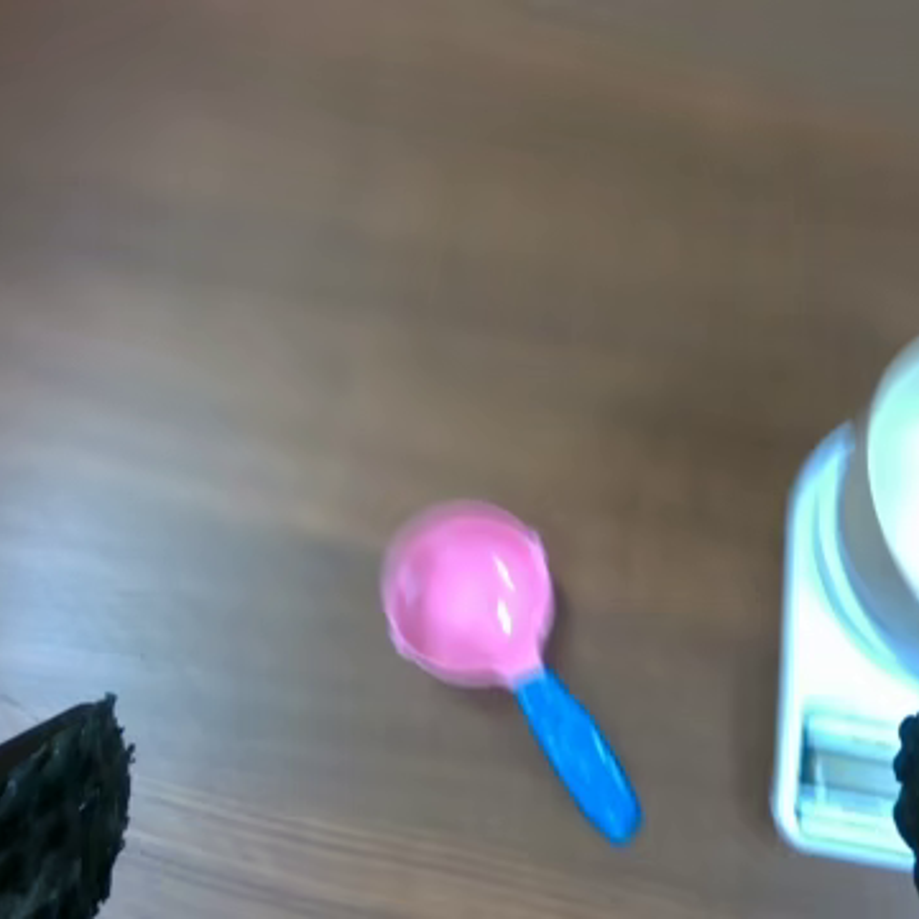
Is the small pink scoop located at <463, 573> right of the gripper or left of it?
Left.

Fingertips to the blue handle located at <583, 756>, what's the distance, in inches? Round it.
11 in.

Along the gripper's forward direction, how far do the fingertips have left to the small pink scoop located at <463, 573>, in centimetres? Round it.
26 cm.

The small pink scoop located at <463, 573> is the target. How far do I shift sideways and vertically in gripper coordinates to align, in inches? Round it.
1 in left, 6 in down.

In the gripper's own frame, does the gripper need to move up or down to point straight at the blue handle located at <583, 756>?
Down.

